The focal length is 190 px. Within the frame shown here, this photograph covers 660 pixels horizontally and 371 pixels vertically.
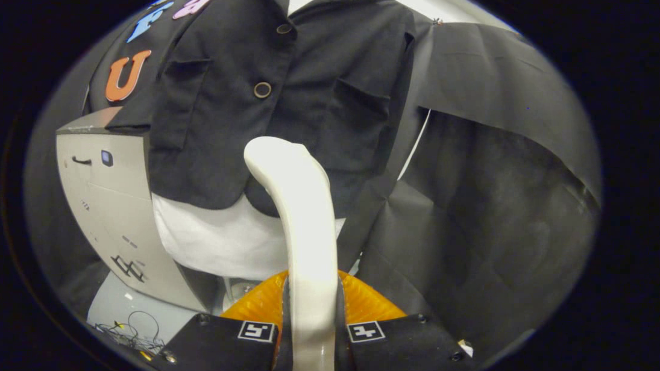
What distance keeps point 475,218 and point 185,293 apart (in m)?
1.157

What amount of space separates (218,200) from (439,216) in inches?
29.85

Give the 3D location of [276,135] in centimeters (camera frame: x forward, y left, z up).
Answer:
(25.1, 7.1, 7.9)

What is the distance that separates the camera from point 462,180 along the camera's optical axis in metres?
0.600

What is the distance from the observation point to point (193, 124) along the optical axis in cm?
20.1

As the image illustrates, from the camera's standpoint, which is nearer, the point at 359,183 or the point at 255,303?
the point at 255,303

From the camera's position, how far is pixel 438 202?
27.67 inches

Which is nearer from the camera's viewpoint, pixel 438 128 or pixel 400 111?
pixel 400 111

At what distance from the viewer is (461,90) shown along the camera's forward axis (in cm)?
49.2

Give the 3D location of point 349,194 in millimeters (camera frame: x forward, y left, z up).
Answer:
(324, -32, -17)

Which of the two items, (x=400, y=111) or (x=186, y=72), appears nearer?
(x=186, y=72)

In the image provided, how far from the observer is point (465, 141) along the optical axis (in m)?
0.582

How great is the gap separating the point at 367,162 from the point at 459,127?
57.9 centimetres

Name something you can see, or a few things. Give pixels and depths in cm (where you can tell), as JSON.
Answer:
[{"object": "white garment steamer", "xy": [302, 216], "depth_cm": 11.7}, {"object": "grey cabinet", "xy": [106, 216]}, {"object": "white mannequin torso", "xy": [222, 241], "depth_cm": 27.4}, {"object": "black button-front jacket", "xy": [281, 89], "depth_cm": 22.0}]

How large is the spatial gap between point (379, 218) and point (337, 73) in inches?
32.61

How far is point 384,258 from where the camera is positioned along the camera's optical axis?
34.22 inches

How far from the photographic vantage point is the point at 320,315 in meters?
0.087

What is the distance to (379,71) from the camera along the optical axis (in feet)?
0.817
